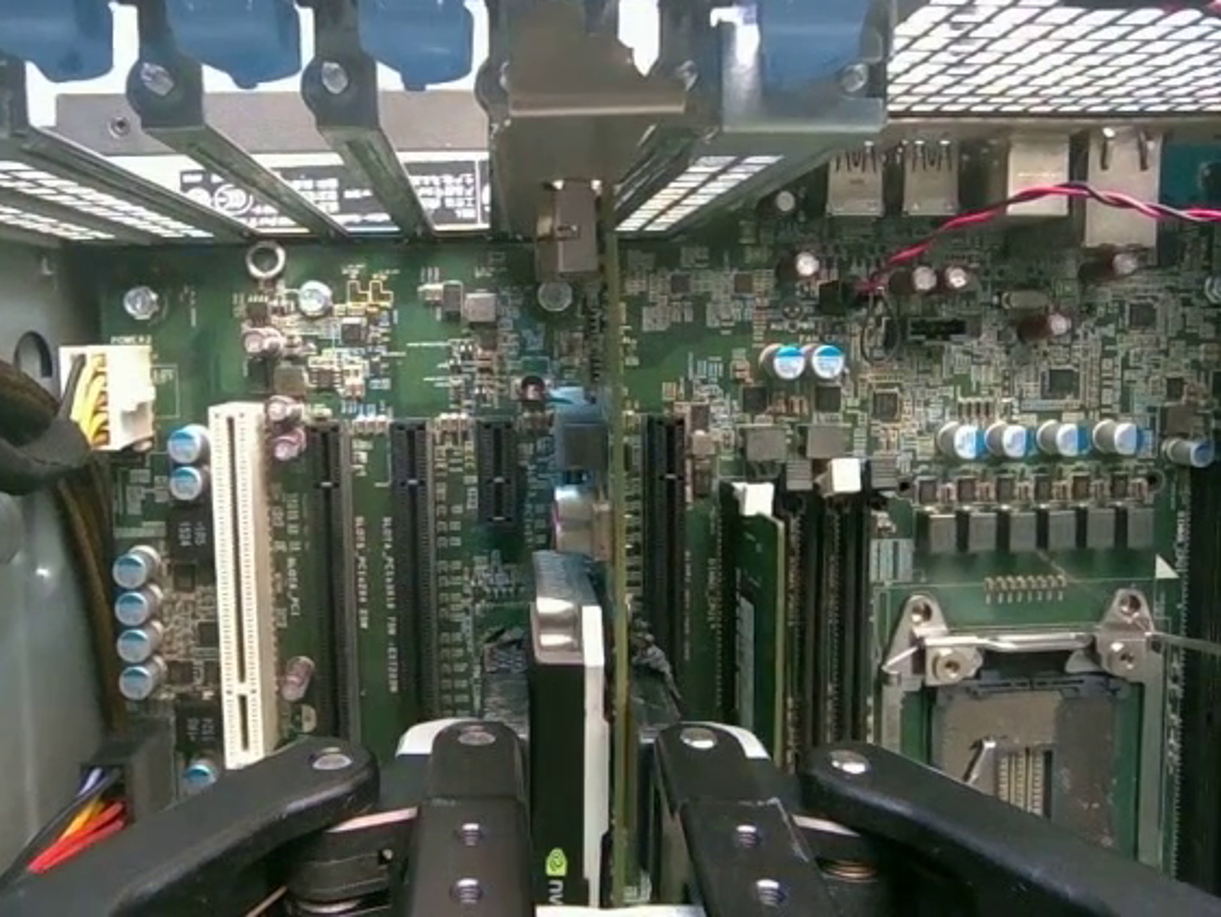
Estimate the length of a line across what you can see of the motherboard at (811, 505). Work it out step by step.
True size ≈ 27.2 cm
Opposite edges: (123, 452), (1186, 535)
Size in pixels = √((1186 - 123)² + (535 - 452)²) = 1066 px
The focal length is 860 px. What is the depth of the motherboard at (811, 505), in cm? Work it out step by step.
Depth = focal length × true size / size in pixels = 860 × 27.2 / 1066 = 21.9 cm
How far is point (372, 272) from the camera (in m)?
0.208
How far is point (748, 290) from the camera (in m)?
0.212
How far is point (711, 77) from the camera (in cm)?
10.1
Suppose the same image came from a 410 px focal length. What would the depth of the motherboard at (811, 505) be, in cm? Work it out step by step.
Depth = focal length × true size / size in pixels = 410 × 27.2 / 1066 = 10.5 cm
